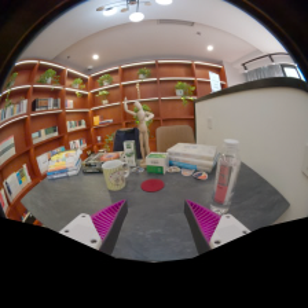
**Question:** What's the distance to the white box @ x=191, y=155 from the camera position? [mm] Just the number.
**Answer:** 525

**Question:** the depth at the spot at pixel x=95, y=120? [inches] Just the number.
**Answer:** 96.0

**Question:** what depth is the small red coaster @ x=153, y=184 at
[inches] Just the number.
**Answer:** 17.4

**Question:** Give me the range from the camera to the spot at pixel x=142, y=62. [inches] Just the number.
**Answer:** 79.9

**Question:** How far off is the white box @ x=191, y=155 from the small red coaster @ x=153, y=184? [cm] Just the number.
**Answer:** 21.9

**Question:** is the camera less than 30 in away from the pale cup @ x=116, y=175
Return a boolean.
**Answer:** True

